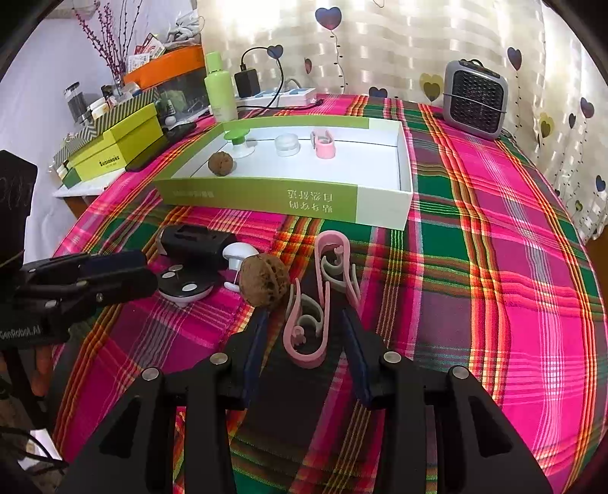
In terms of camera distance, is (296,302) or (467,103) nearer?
(296,302)

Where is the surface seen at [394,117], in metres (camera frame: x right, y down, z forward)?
(0.159, -0.238, 0.331)

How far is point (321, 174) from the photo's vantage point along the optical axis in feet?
0.714

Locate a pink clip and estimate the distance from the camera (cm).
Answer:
(324, 145), 22.5 cm

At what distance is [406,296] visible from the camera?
0.425 feet

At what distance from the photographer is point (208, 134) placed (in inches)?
10.34

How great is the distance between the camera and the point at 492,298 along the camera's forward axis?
116 millimetres

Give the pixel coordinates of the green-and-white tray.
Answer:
(266, 198)

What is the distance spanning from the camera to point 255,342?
0.089 meters

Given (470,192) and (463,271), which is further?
(470,192)

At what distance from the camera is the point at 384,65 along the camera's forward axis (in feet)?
1.248

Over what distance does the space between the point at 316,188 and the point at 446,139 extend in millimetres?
263

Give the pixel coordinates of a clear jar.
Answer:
(287, 145)

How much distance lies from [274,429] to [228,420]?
25 millimetres

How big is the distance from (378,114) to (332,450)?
44.6 centimetres

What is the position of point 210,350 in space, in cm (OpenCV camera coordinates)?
(-5.4, 5.6, 12.1)

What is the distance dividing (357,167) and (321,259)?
13.0cm

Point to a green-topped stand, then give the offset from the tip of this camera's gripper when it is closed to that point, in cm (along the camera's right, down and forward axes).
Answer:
[238,139], offset (-7.8, -17.5, 11.9)

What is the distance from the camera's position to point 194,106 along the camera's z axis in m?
0.520

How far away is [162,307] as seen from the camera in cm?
14.2

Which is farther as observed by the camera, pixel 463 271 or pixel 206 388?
pixel 463 271
